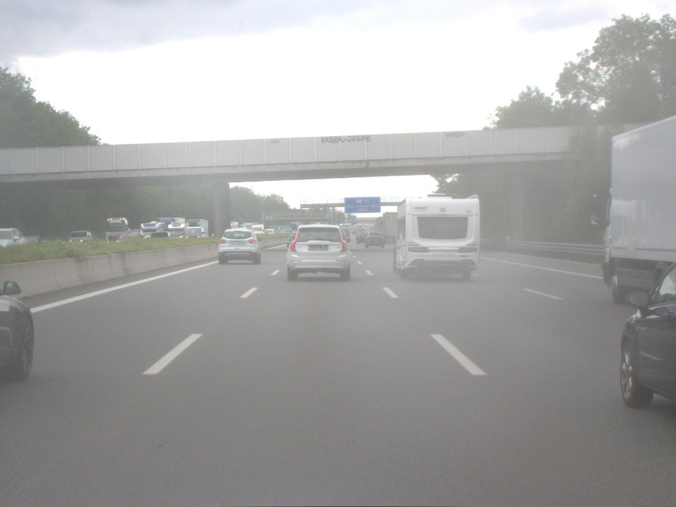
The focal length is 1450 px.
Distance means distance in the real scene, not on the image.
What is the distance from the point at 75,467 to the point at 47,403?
347cm

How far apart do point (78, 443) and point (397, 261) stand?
1276 inches

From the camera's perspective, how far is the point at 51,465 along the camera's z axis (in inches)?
364

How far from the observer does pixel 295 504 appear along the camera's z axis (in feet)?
26.1

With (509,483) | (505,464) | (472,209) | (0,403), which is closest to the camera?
(509,483)

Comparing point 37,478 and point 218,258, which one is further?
point 218,258

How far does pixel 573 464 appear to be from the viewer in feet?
30.3

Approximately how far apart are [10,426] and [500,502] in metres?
4.66

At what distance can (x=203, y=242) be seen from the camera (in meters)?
74.2

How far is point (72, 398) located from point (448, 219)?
35576mm

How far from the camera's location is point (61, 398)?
42.6 ft

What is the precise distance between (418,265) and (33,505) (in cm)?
3514

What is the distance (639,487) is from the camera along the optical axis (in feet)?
27.5

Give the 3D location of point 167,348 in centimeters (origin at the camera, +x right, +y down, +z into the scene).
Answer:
(-216, 120, 1828)

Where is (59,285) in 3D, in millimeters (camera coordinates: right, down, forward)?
(-6680, 764, 34692)

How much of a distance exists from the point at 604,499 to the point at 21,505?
3227mm

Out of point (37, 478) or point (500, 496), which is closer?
point (500, 496)

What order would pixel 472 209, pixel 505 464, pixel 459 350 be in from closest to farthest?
pixel 505 464 → pixel 459 350 → pixel 472 209

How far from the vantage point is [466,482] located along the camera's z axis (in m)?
8.74

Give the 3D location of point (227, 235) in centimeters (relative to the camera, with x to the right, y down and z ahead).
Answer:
(-500, -79, 6557)

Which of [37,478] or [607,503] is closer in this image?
[607,503]

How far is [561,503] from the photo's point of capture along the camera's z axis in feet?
26.2

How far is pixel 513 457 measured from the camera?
32.0ft
